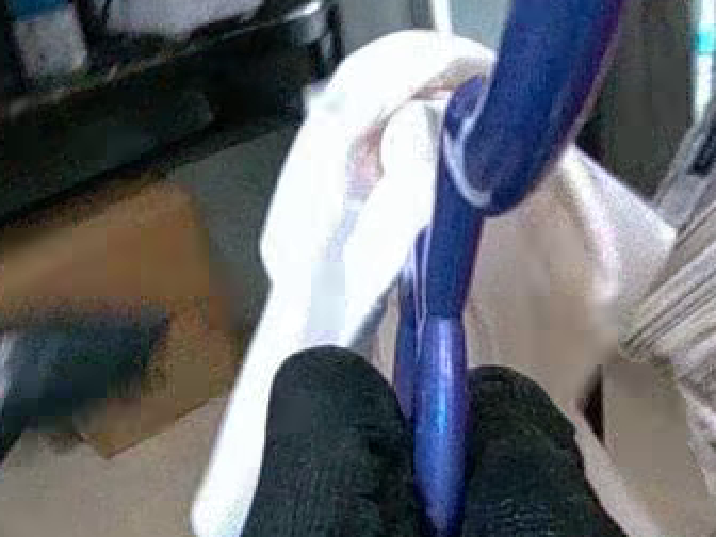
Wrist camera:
How far from the camera would you say point 137,359 is in cm? Tell me briefly.
Answer:
Relative to the camera, point 137,359 sits at a depth of 20.1 centimeters.
Distance of point 43,352 from the lens in cm? Tell me briefly.
Answer:
The range from the camera to point 43,352 is 19.6 centimeters.
4 centimeters: is point 521,493 farther than that from the camera?
Answer:
yes
Pick the farther one: point 131,369 or point 427,495. Tell me briefly.
Answer:
Comparing point 427,495 and point 131,369, the more distant object is point 131,369.
I need to know: is point 90,369 nearer the camera than point 382,467 is?
Answer:
no
Checking: how far is point 90,369 from point 131,369 in cm? Tell me briefly.
Answer:
distance from point 90,369 to point 131,369 is roughly 0.9 centimeters
